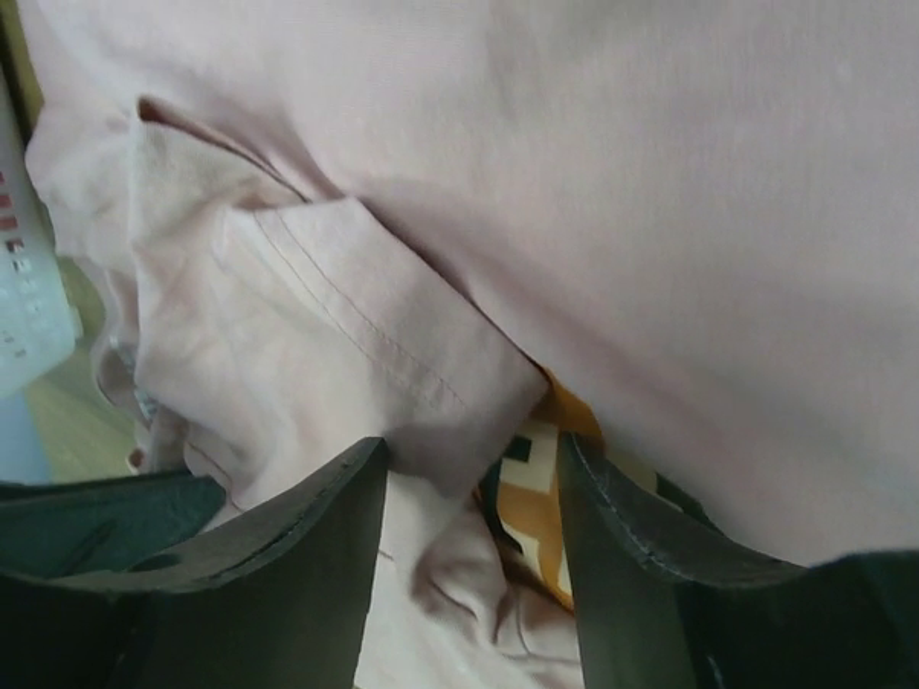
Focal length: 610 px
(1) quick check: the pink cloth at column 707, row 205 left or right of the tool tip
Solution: right
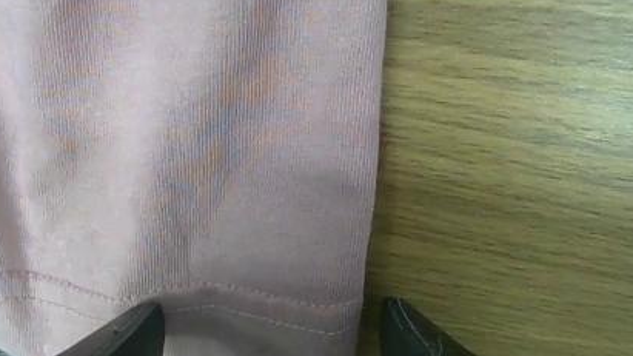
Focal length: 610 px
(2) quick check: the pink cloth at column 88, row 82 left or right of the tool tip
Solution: left
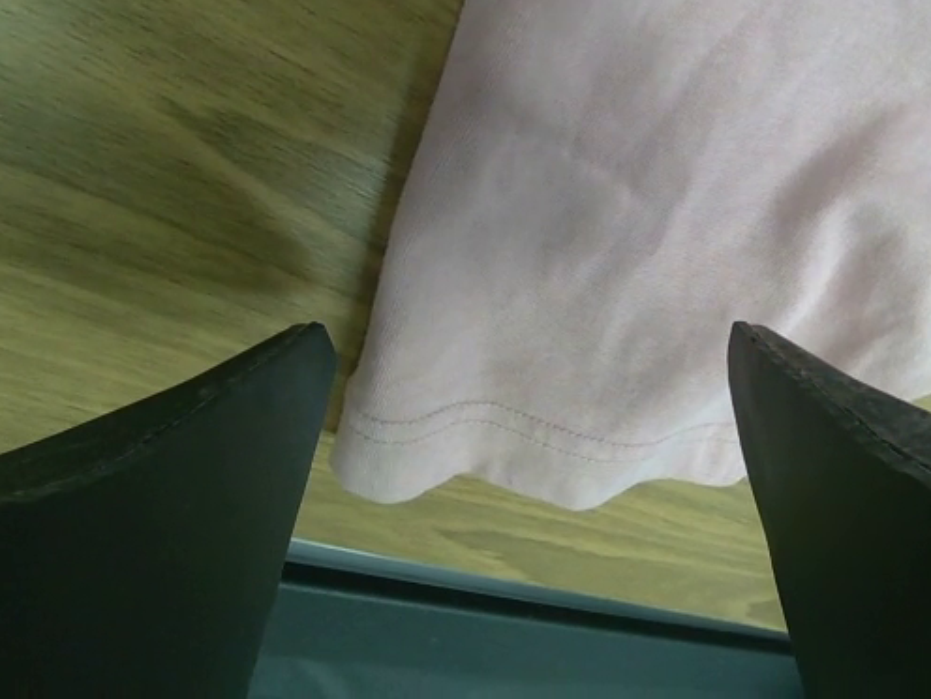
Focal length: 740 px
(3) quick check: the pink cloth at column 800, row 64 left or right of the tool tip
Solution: right
